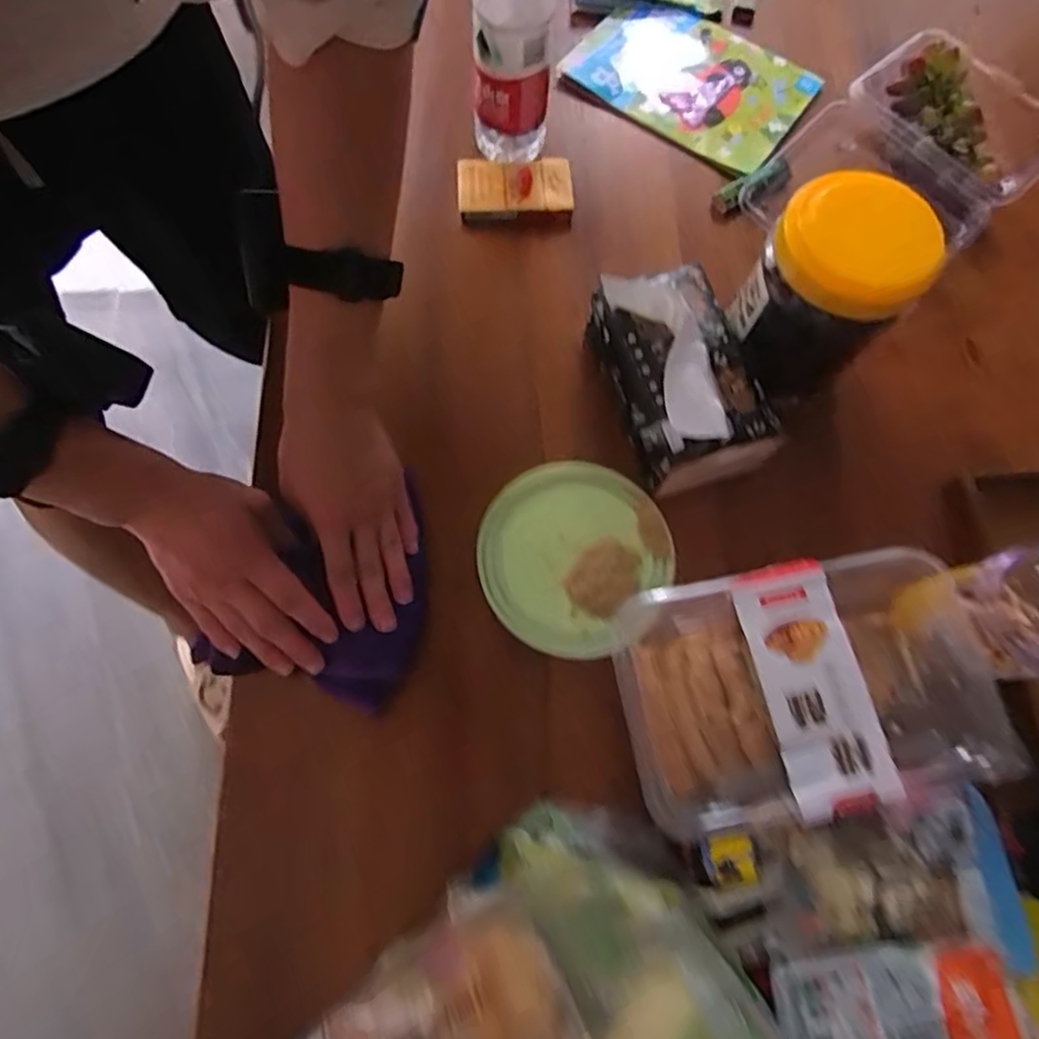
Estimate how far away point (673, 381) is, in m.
0.42
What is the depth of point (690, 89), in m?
0.60
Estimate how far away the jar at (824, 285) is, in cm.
44.9
